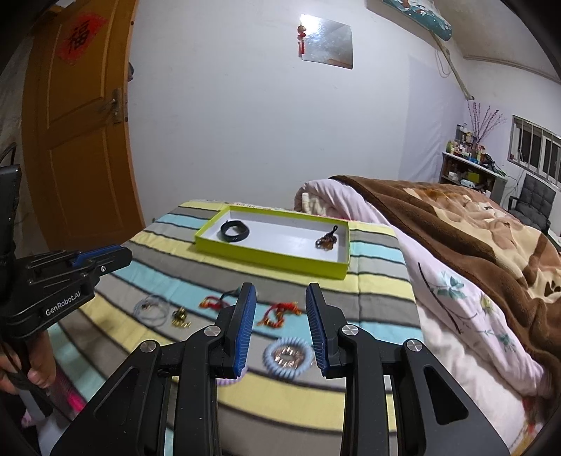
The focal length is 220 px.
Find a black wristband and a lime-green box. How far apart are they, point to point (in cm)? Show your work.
Black wristband: pixel (234, 223), depth ~ 46.5 cm
Lime-green box: pixel (281, 239), depth ~ 43.7 cm
Gap in the image plane ~ 10.7 cm
Depth gap = 46.5 - 43.7 = 2.8 cm
Straight-line distance = sqrt(gap in the image plane**2 + depth gap**2) = sqrt(10.7**2 + 2.8**2) = 11.1 cm
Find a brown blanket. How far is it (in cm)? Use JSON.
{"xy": [451, 213], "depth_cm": 63.0}
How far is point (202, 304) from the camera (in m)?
0.279
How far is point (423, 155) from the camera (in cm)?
165.5
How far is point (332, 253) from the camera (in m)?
0.399
